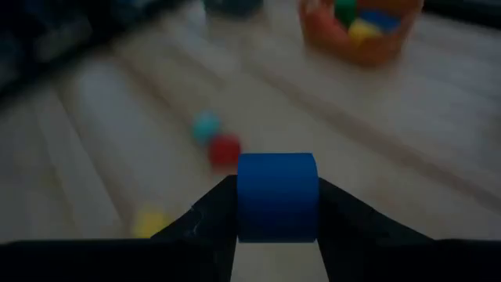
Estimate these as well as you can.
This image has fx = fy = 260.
**Question:** Which direction on screen, down or up, brings the blue block at pixel (387, 22) to the red block at pixel (225, 150)?
**Answer:** down

**Question:** If the blue block at pixel (387, 22) stays put, which way does the red block at pixel (225, 150) go to reach it, right or left?
**Answer:** right

**Question:** To reach the red block at pixel (225, 150), which way would the yellow block at pixel (362, 30) need to slide across the image, right or left?
**Answer:** left

**Question:** Is the red block at pixel (225, 150) skinnier than 9 cm? (Y/N)
**Answer:** Y.

**Question:** Where the blue block at pixel (387, 22) currently is, that's where the orange bin at pixel (371, 53) should go; what's the move in the camera's left/right, up/down and forward/back directions? Give it in centimeters. Positive means right and up and forward.
**Answer:** [3.3, 5.3, 2.3]

**Question:** The red block at pixel (225, 150) doesn't move. Which direction in the frame, up or down, does the yellow block at pixel (362, 30) have to travel to reach it?
**Answer:** down

